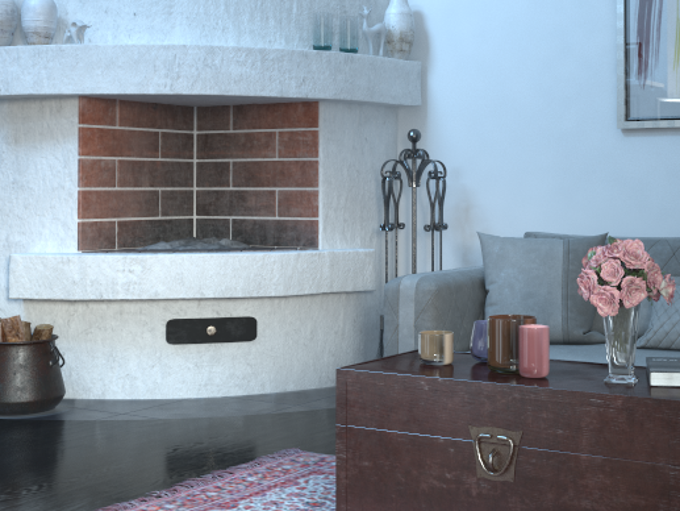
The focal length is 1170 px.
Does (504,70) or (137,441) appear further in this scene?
(504,70)

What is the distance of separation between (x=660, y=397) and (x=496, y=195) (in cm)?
320

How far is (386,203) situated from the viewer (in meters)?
5.52

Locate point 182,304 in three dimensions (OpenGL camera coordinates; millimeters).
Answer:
(-716, -220, -5445)

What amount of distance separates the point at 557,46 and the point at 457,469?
123 inches

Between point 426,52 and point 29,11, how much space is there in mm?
1925

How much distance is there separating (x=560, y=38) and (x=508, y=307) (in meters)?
1.58

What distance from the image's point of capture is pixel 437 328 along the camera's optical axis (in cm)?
448

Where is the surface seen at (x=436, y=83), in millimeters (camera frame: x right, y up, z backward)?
(486, 872, -5869)

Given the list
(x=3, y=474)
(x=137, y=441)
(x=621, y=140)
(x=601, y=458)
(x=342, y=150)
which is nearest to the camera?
(x=601, y=458)

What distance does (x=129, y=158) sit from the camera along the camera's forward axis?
5.68 meters

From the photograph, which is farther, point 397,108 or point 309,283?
point 397,108

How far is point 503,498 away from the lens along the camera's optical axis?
2779mm

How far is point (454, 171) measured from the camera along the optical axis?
5.84 metres

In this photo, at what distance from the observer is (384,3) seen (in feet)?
19.4

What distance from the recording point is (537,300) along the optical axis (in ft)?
14.9

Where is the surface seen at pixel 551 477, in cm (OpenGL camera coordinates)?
(49, -51, -270)

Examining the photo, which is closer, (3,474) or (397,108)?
(3,474)

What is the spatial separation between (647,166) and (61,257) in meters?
2.68

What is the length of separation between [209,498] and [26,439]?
1214 millimetres

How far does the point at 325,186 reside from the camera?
5650 millimetres

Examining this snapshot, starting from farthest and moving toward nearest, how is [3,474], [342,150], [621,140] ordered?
1. [342,150]
2. [621,140]
3. [3,474]

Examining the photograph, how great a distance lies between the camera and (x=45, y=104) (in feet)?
18.0
